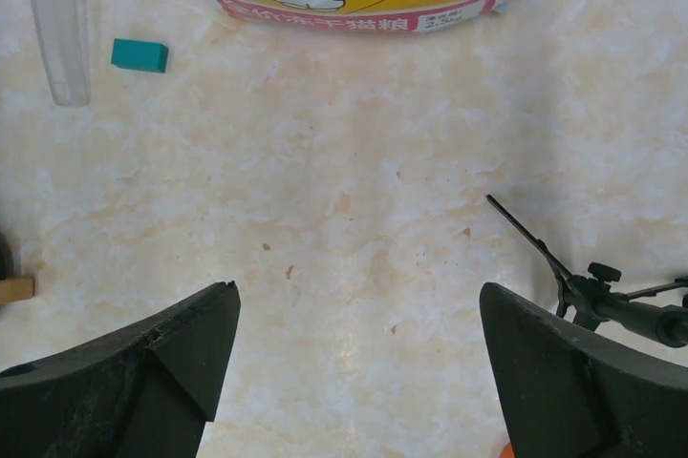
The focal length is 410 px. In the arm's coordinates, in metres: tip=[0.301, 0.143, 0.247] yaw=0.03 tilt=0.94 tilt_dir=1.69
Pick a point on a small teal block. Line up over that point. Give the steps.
Small teal block: at (141, 56)
Going straight down, the gripper lands at: (389, 272)
Offset right in the picture ≈ -0.239 m
Offset up in the picture ≈ 0.205 m
Picture right, in the arm's axes = (cos(yaw), sin(yaw)) = (cos(0.03), sin(0.03)) = (1.000, 0.030)
Picture up, in the arm's axes = (-sin(yaw), cos(yaw)) = (-0.030, 1.000)
Move = offset right × picture right + offset up × picture up = -0.239 × (1.000, 0.030) + 0.205 × (-0.030, 1.000) = (-0.245, 0.198) m
New position = tip + move = (0.301, 0.143) + (-0.245, 0.198) = (0.056, 0.341) m
Distance to move = √((-0.245)² + 0.198²) = 0.315 m
Already lined up (within 0.02 m)? 0.315 ≥ 0.02, so no
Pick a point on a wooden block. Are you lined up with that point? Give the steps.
Wooden block: at (4, 291)
Going straight down, the gripper lands at: (389, 272)
Offset right in the picture ≈ -0.360 m
Offset up in the picture ≈ -0.021 m
Picture right, in the arm's axes = (cos(yaw), sin(yaw)) = (cos(0.03), sin(0.03)) = (1.000, 0.030)
Picture up, in the arm's axes = (-sin(yaw), cos(yaw)) = (-0.030, 1.000)
Move = offset right × picture right + offset up × picture up = -0.360 × (1.000, 0.030) + (-0.021) × (-0.030, 1.000) = (-0.359, -0.032) m
New position = tip + move = (0.301, 0.143) + (-0.359, -0.032) = (-0.058, 0.111) m
Distance to move = √((-0.359)² + (-0.032)²) = 0.360 m
Lined up (within 0.02 m)? 0.360 ≥ 0.02, so no
